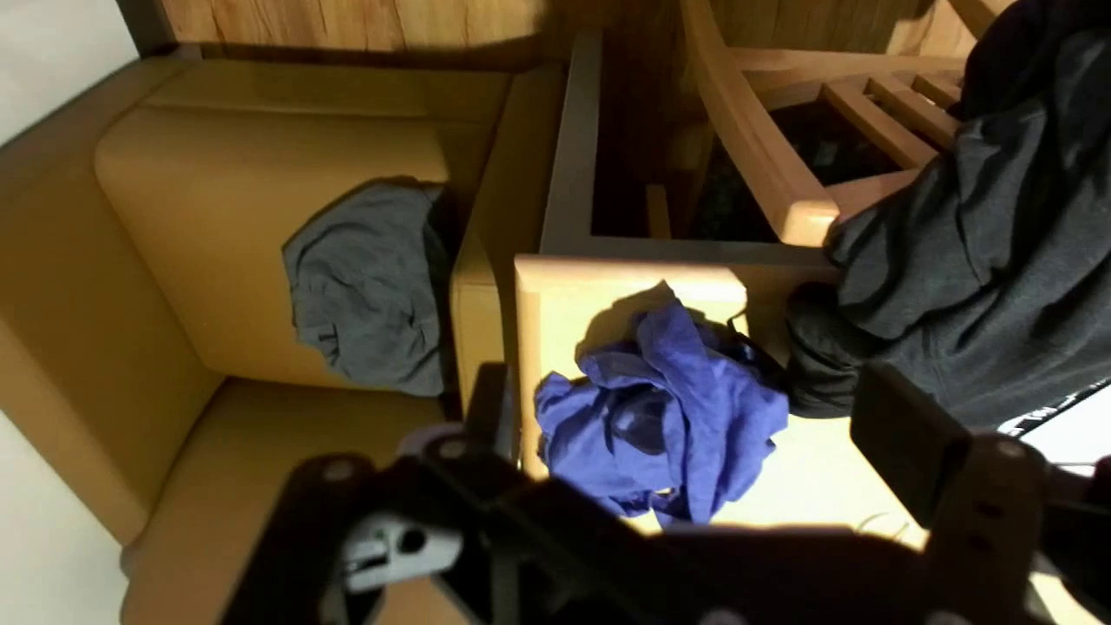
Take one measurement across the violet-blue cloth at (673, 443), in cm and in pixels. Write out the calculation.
Physical span ≈ 16.7 cm
Edge pixels: (608, 346), (718, 509)
Span in the image = √((718 − 608)² + (509 − 346)²) = 197 px
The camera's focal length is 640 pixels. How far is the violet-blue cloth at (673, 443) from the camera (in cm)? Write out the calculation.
Distance = focal length × physical span / span in the image = 640 × 16.7 / 197 = 54.3 cm
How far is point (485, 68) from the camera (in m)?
1.196
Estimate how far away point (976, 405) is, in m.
0.444
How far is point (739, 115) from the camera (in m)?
0.531
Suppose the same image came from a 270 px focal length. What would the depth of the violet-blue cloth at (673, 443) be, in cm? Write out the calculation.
Distance = focal length × physical span / span in the image = 270 × 16.7 / 197 = 22.9 cm
